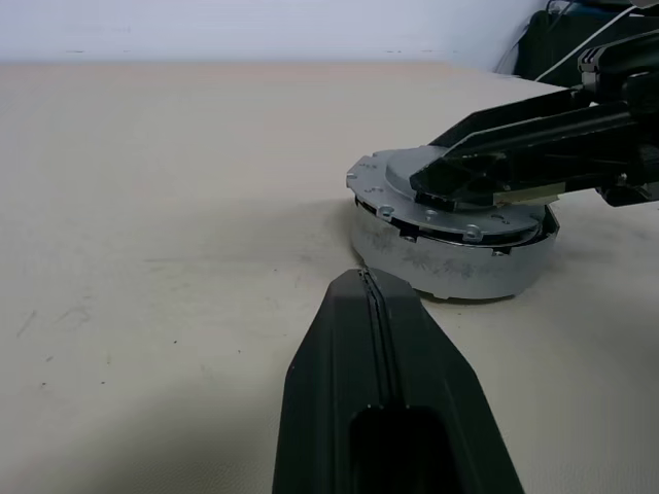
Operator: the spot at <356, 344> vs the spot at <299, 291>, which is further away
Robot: Of the spot at <356, 344> and the spot at <299, 291>, the camera is farther from the spot at <299, 291>.
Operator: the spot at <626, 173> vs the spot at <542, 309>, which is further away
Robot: Of the spot at <626, 173> and the spot at <542, 309>, the camera is farther from the spot at <542, 309>.
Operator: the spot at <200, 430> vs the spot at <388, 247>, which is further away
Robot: Of the spot at <200, 430> and the spot at <388, 247>, the camera is farther from the spot at <388, 247>.
